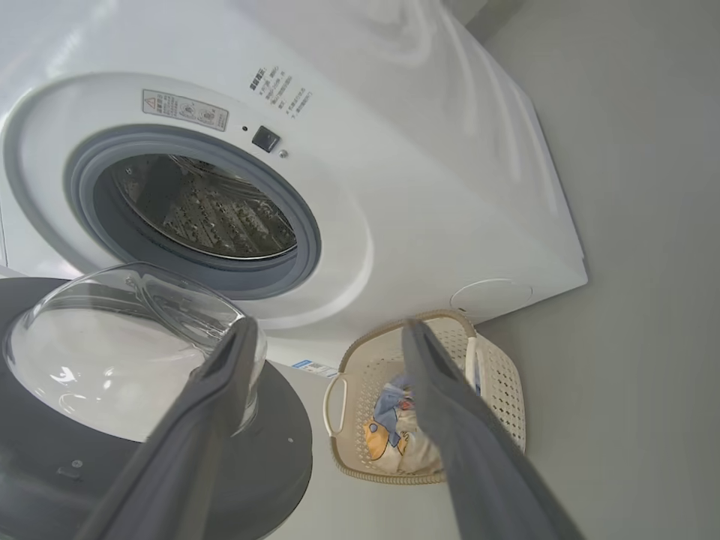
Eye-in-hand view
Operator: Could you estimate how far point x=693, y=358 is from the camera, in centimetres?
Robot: It's 42 cm away.
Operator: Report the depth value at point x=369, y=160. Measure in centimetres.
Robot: I'd estimate 36 cm.
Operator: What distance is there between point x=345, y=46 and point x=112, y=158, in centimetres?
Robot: Estimated: 27 cm.
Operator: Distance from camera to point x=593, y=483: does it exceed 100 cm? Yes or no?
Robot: no
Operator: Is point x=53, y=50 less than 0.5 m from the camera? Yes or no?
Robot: yes
